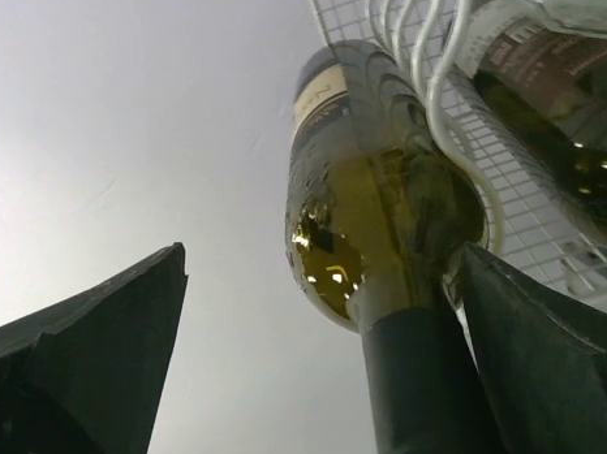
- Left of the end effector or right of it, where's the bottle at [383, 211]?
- Right.
